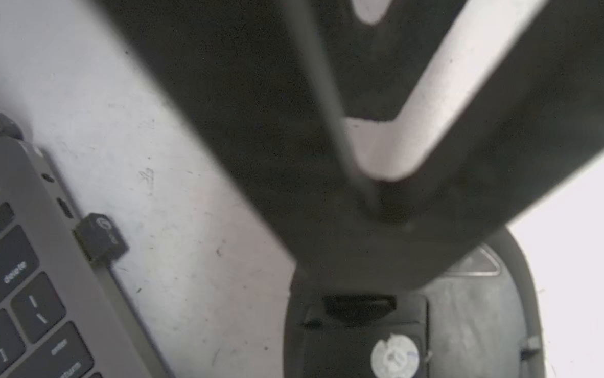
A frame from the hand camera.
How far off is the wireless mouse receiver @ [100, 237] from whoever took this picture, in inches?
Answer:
5
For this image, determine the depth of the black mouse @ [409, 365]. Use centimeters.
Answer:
8
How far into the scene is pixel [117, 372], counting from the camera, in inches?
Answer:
5
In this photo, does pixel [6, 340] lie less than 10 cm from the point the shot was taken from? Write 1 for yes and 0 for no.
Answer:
0
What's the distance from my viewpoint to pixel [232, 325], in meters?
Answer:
0.12
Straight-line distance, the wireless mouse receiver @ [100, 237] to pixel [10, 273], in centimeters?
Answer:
4
